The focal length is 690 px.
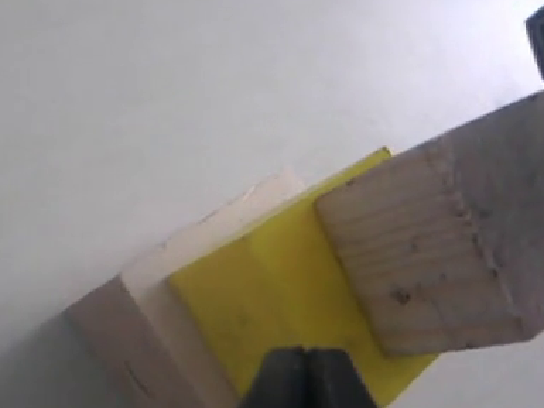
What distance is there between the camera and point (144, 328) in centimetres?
22.6

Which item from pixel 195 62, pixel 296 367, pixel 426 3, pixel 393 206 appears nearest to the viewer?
pixel 296 367

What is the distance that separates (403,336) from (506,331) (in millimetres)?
33

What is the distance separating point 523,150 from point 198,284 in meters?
0.10

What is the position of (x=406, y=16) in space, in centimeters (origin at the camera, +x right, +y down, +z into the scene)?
(8.1, -11.4, 42.0)

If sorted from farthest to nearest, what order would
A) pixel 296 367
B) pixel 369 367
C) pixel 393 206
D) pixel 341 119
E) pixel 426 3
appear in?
pixel 426 3, pixel 341 119, pixel 369 367, pixel 393 206, pixel 296 367

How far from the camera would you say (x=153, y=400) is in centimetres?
26.0

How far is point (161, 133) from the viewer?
0.33 metres

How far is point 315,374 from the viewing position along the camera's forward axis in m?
0.10

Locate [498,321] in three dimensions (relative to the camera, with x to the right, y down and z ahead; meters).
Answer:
(0.049, 0.025, 0.149)

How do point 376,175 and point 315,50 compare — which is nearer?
point 376,175

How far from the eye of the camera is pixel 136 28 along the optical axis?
33.5 cm

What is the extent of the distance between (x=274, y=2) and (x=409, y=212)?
0.25m

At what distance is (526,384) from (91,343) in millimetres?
246

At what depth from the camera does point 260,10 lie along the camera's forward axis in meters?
0.37

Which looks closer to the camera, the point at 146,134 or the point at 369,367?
the point at 369,367

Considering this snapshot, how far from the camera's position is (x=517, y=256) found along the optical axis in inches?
5.90

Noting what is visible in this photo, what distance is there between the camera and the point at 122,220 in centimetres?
30.7

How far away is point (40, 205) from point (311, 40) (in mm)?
172

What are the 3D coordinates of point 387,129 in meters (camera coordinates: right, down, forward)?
(0.065, -0.042, 0.391)

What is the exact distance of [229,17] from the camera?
36.1 centimetres

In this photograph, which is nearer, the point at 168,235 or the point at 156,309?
the point at 156,309
